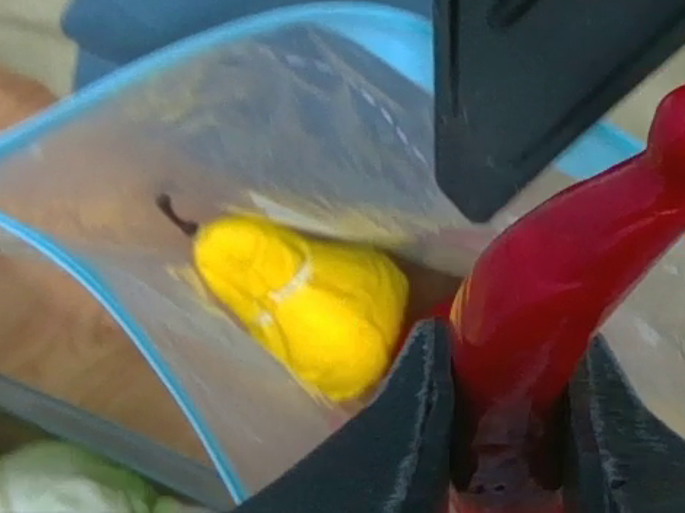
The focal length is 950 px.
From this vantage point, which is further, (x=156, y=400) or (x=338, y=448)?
(x=156, y=400)

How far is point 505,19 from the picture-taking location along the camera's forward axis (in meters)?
0.153

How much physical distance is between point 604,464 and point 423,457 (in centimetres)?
1.7

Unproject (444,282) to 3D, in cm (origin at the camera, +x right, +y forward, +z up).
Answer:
(4.2, 38.1, -1.0)

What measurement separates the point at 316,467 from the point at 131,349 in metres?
0.373

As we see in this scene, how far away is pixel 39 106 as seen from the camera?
0.487 m

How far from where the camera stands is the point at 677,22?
138 millimetres

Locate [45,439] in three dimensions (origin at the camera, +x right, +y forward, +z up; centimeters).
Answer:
(-11.7, 41.3, -7.4)

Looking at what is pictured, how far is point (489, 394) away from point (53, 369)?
0.372 meters

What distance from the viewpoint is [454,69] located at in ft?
0.530

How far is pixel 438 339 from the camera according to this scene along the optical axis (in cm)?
13.3

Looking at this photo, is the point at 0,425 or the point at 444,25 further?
the point at 0,425

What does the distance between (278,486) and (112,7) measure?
1.007 ft

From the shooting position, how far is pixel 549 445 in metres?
0.123

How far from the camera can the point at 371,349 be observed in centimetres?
36.4

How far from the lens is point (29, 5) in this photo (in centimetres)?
39.3
